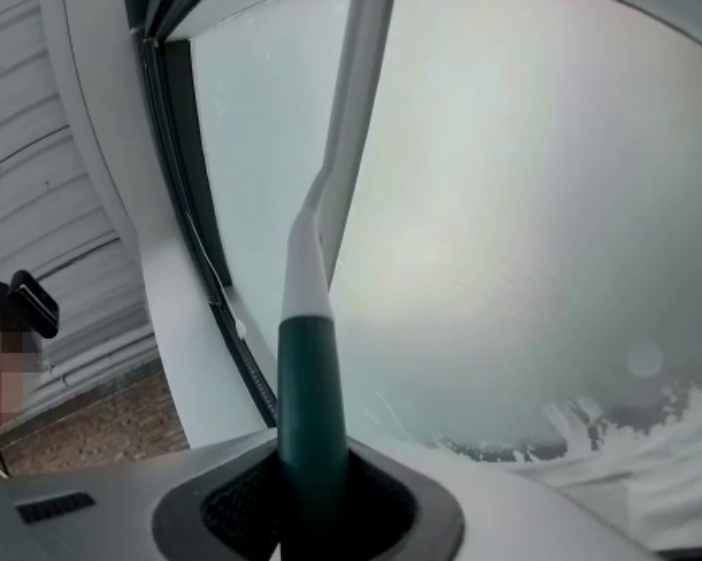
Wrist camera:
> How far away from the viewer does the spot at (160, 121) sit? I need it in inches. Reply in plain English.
The spot at (160, 121) is at a depth of 14.6 in.
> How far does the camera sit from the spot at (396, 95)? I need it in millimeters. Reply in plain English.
The distance from the camera to the spot at (396, 95) is 124 mm.
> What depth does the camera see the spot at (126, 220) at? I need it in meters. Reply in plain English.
The spot at (126, 220) sits 1.044 m from the camera.
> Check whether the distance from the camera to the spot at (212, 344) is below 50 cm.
no
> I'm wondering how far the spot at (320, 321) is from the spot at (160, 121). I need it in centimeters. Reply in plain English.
A string stretched from the spot at (160, 121) to the spot at (320, 321) would measure 57.4 cm.
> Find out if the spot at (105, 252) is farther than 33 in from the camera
yes
